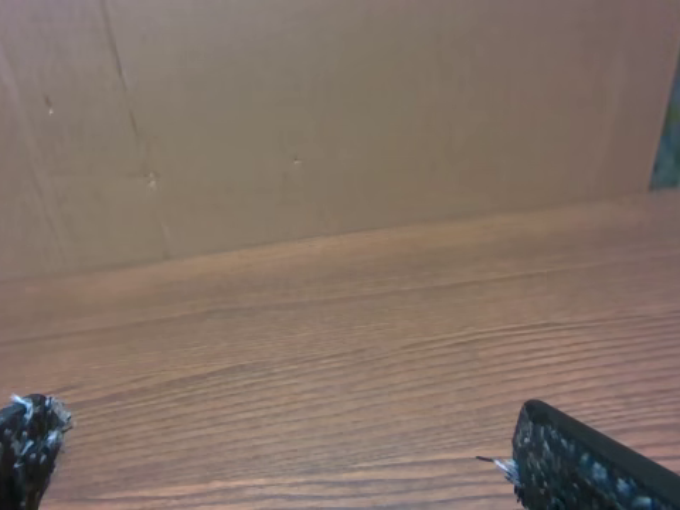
(1) I need the actual distance from pixel x=512, y=126 to pixel x=648, y=261, not the on-screen one.
Solution: 220 mm
(2) Compared with pixel x=512, y=126, is pixel x=648, y=261 farther from the camera?
Solution: nope
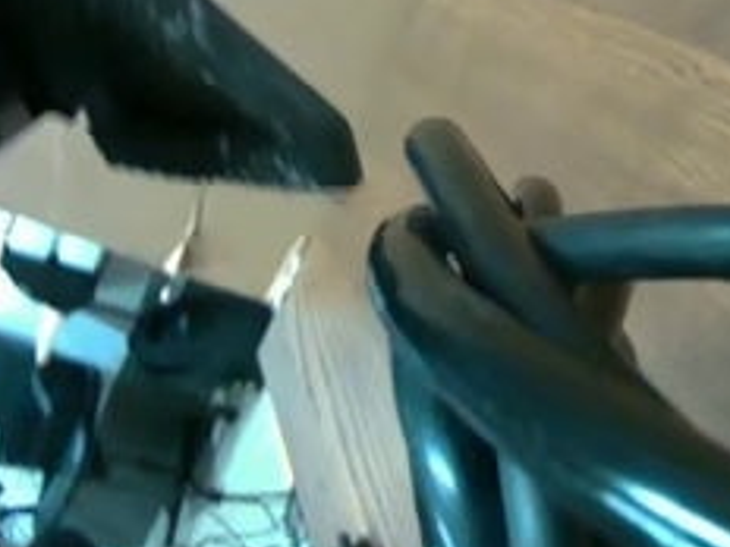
(3) I need the actual distance from pixel x=325, y=363 to pixel x=571, y=83, not the on-screen one.
Solution: 347 mm
(4) Compared with pixel x=674, y=347, is pixel x=325, y=363 farther from the camera?
Solution: yep
